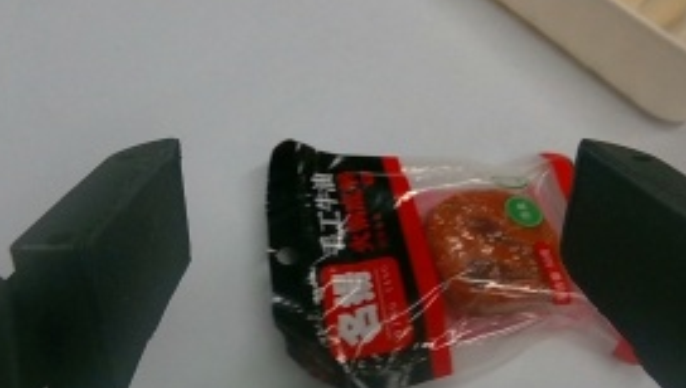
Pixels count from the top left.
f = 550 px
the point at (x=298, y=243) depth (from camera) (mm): 230
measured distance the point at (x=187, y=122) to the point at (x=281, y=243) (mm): 91
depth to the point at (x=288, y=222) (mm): 235
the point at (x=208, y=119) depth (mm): 279
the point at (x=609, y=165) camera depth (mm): 94
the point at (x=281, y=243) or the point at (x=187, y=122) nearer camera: point at (x=281, y=243)
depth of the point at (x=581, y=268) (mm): 101
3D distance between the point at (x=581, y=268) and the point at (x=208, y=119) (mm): 216
